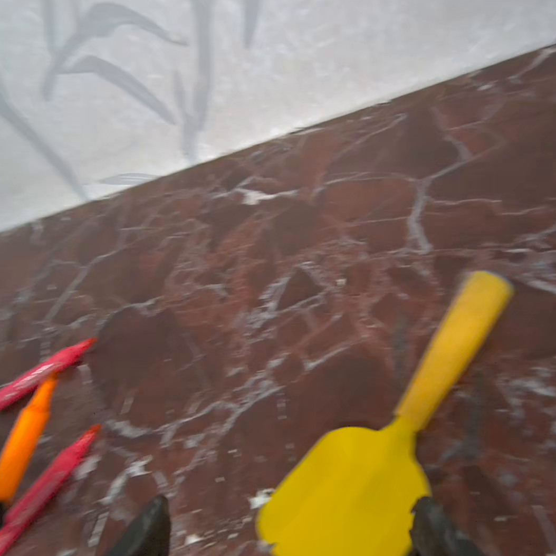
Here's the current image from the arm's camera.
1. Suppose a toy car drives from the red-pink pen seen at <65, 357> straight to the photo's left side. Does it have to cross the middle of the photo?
no
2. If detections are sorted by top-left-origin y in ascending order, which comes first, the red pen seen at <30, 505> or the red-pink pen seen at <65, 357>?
the red-pink pen
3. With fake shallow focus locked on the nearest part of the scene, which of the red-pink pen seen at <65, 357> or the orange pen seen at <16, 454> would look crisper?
the orange pen
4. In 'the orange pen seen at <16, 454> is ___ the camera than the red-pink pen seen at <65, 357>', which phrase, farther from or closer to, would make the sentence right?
closer to
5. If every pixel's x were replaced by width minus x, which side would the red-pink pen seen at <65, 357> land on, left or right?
right
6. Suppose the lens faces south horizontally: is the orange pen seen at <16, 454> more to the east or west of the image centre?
east
